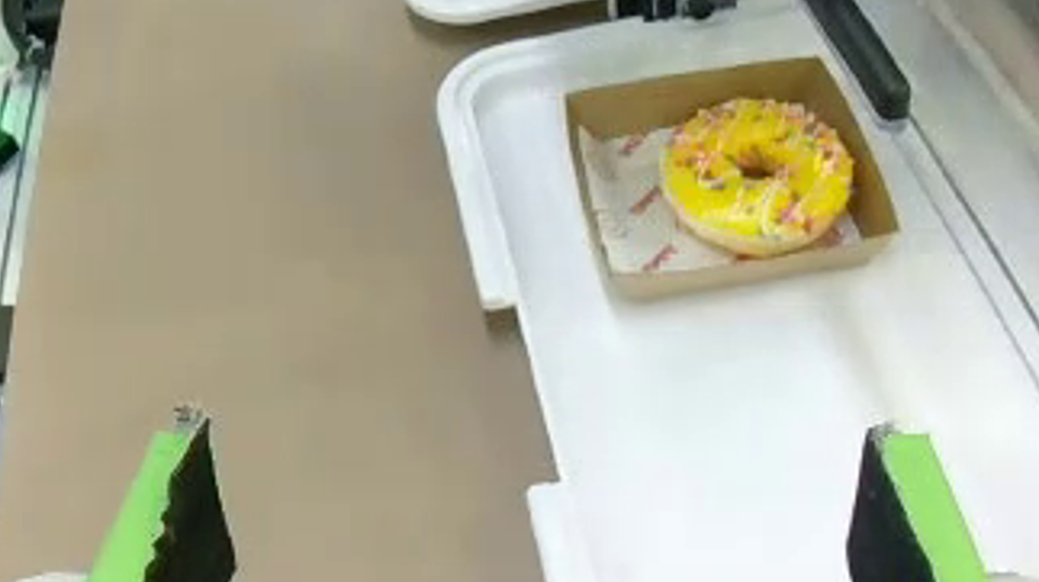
Query: Is it false that the yellow donut sits left of the photo's centre?
Result: yes
Query: Would shoving the yellow donut rightward bring it closer to the middle of the picture?
Result: no
